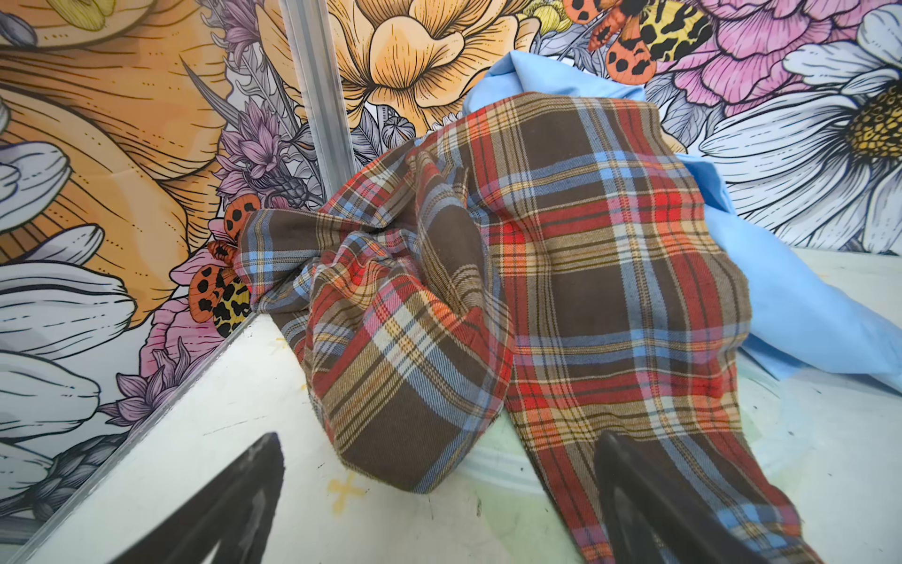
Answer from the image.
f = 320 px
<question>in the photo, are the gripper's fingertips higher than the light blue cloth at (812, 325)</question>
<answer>No</answer>
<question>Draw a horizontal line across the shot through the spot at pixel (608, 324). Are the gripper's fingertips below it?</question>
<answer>Yes</answer>
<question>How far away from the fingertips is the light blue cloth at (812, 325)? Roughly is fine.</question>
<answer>About 26 centimeters</answer>
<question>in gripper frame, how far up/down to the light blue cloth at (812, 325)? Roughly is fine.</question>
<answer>3 centimeters down</answer>
